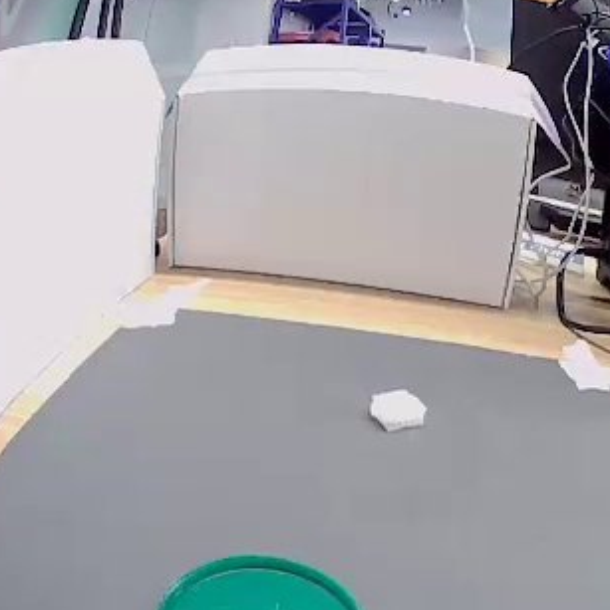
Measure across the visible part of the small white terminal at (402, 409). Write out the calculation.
True size ≈ 3.4 cm
Endpoints: (371, 415), (425, 405)
Apparent size = √((425 − 371)² + (415 − 405)²) = 55 px
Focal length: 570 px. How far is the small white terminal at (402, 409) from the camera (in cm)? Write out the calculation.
Distance = focal length × true size / apparent size = 570 × 3.4 / 55 = 35.2 cm
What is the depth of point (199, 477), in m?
0.28
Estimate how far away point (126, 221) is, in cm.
45.4
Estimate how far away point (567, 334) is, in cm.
48.1
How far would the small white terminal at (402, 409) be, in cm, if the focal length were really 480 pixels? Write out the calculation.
Distance = focal length × true size / apparent size = 480 × 3.4 / 55 = 29.7 cm
